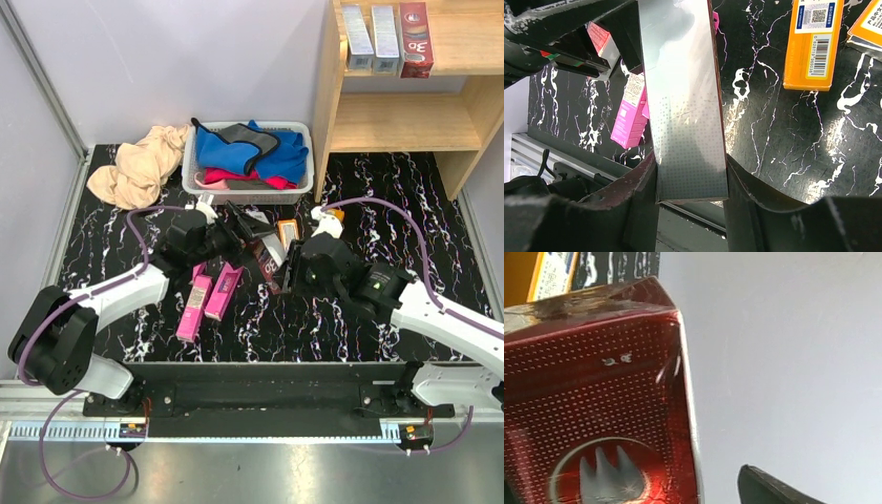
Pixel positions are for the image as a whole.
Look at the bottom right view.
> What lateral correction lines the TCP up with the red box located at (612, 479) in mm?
Left 6 millimetres.
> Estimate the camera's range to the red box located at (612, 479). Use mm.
Roughly 106 millimetres.
